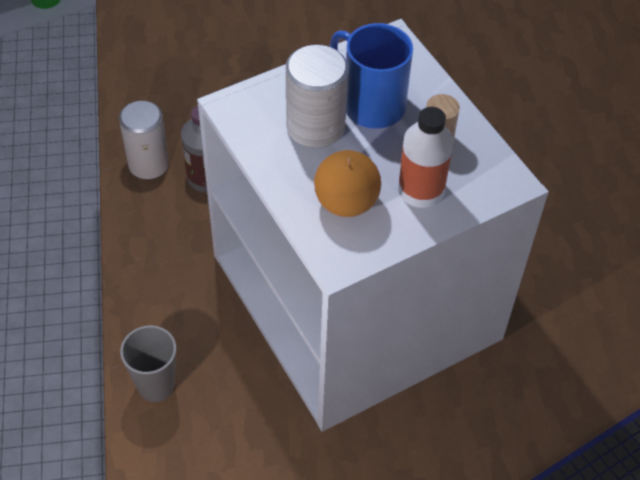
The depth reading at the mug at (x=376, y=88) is 132 centimetres.
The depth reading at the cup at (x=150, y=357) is 155 centimetres.
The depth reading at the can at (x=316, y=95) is 128 centimetres.
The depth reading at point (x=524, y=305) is 165 centimetres.
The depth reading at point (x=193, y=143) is 168 centimetres.
